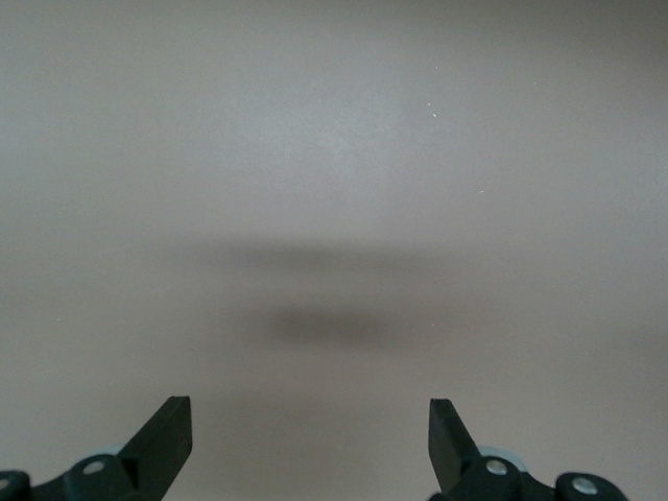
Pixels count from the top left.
what depth is point <457, 15> at
Answer: 42.0 centimeters
what depth is point <572, 228> at
Answer: 45.3 centimeters
what depth is point <493, 208> at
Answer: 44.9 centimeters
what depth is point <145, 36> at
Answer: 42.0 centimeters
what depth is point <182, 402> at
Answer: 13.3 centimeters
what depth is point <177, 271> at
Answer: 45.8 centimeters
